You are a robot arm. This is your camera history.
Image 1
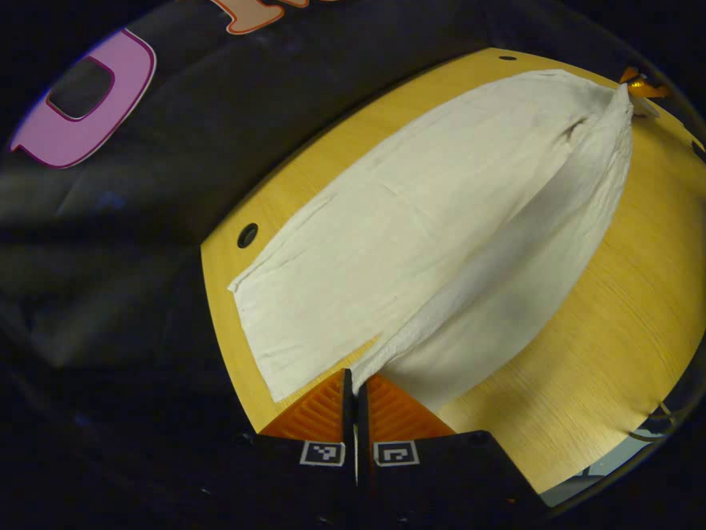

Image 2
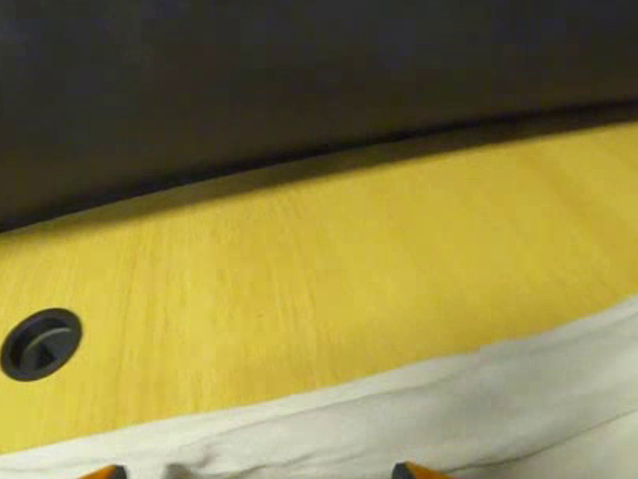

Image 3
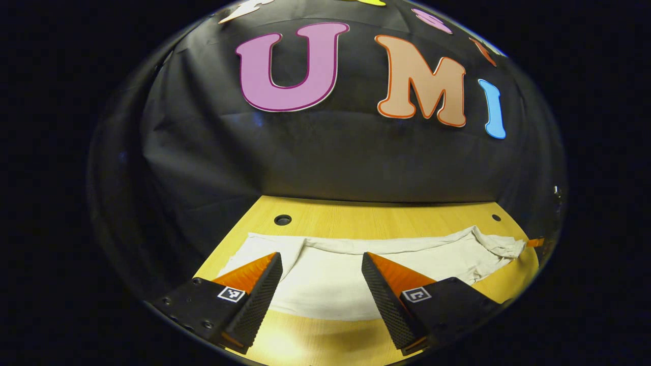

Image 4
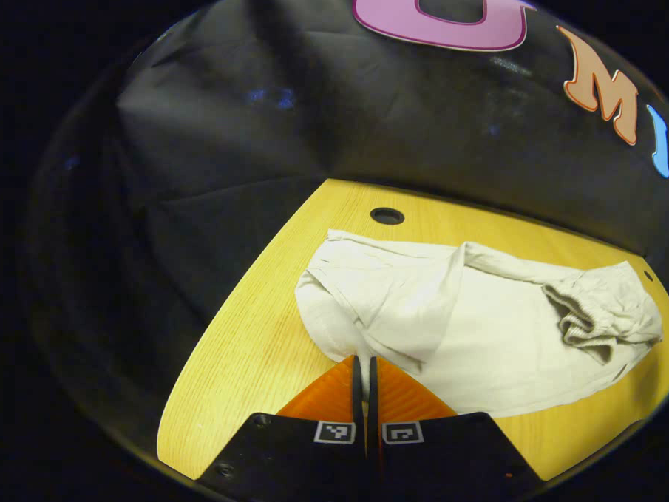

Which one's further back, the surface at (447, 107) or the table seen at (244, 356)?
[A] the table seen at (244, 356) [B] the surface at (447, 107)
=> [B] the surface at (447, 107)
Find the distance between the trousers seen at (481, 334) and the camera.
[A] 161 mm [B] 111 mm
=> [A] 161 mm
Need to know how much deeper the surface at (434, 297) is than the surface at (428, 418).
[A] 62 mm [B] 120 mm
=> [B] 120 mm
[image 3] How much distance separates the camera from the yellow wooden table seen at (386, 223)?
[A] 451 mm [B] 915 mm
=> [A] 451 mm
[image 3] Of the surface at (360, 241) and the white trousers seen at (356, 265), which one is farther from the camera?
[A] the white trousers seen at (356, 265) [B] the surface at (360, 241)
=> [B] the surface at (360, 241)
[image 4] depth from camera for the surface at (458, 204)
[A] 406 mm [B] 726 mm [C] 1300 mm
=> [A] 406 mm
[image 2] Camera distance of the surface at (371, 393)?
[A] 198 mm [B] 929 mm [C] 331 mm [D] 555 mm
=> [A] 198 mm
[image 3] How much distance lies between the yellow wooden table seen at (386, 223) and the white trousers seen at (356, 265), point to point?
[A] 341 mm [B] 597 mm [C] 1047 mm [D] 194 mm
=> [D] 194 mm
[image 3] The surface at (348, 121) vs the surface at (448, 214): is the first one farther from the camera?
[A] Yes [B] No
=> [B] No
